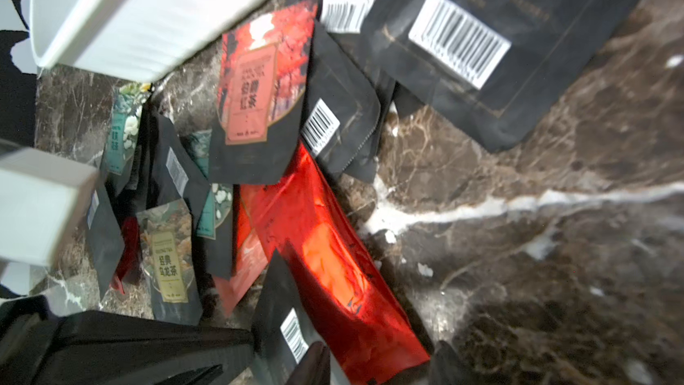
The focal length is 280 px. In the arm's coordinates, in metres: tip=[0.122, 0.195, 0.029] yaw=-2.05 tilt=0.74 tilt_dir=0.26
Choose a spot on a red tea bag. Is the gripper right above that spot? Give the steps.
Red tea bag: at (339, 282)
Spot straight below the gripper: (392, 338)
Error right in the picture: about -0.022 m
Error up in the picture: about 0.018 m
Picture right, in the arm's axes = (cos(yaw), sin(yaw)) = (cos(-2.05), sin(-2.05)) = (-0.461, -0.887)
Picture up, in the arm's axes = (-sin(yaw), cos(yaw)) = (0.887, -0.461)
Move = error right * picture right + error up * picture up = -0.022 * (-0.461, -0.887) + 0.018 * (0.887, -0.461) = (0.026, 0.011) m
Goal = tip + move = (0.122, 0.195) + (0.026, 0.011) = (0.148, 0.206) m
Length of the move = sqrt(0.026^2 + 0.011^2) = 0.028 m
Lined up (within 0.02 m)? 0.028 >= 0.02, so no
